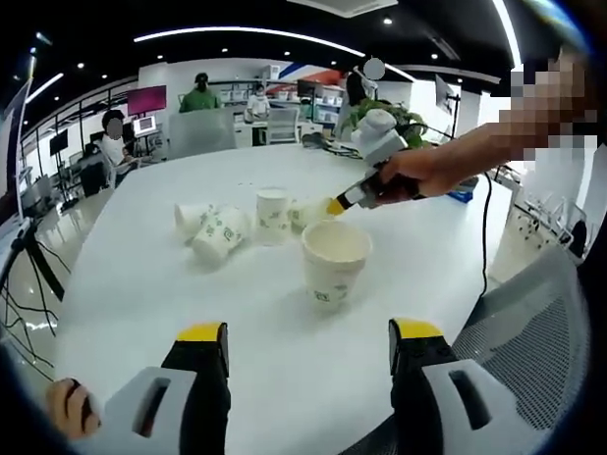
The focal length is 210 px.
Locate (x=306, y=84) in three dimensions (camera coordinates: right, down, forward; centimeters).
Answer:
(5.0, -277.6, 334.1)

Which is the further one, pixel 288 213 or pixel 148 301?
pixel 288 213

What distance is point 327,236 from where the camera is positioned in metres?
0.240

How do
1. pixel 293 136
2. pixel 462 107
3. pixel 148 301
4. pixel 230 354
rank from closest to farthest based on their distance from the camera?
pixel 230 354 → pixel 148 301 → pixel 293 136 → pixel 462 107

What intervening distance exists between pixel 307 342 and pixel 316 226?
0.134 metres

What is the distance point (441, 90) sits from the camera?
4.476 feet

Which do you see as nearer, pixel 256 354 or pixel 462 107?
pixel 256 354

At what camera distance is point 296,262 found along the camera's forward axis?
0.324 m

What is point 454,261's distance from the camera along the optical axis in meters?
0.333

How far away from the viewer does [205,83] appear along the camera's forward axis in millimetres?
1697

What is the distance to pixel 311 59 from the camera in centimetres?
419.5

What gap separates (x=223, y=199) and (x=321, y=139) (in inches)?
32.24

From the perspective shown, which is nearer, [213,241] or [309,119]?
[213,241]

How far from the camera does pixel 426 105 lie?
402.5 centimetres

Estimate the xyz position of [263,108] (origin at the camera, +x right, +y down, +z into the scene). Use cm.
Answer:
(-73.5, -217.0, 328.5)

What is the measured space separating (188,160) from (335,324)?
994 millimetres

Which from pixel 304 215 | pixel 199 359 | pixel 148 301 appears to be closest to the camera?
pixel 199 359

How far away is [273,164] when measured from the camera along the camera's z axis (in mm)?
804

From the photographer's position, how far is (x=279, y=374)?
0.173 metres

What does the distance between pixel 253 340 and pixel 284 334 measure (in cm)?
3.6

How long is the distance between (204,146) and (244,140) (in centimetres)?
153.3

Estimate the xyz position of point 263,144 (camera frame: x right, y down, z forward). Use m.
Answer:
(-0.594, -1.229, 2.868)

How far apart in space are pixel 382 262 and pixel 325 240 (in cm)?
14.8
